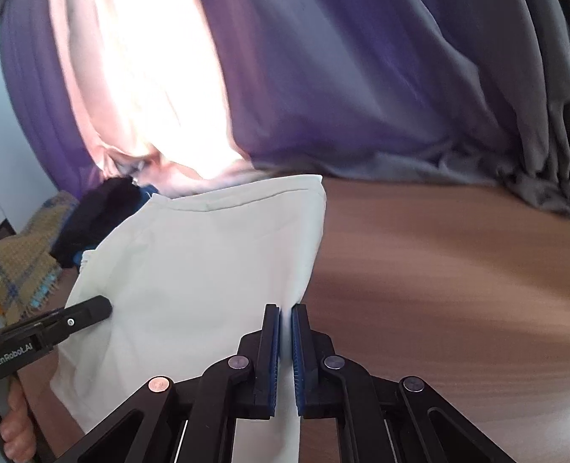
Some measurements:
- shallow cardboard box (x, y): not in the image
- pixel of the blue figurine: no blue figurine visible
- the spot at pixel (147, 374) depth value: 0.13 meters
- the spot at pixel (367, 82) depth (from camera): 0.33 meters
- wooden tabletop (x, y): (449, 267)
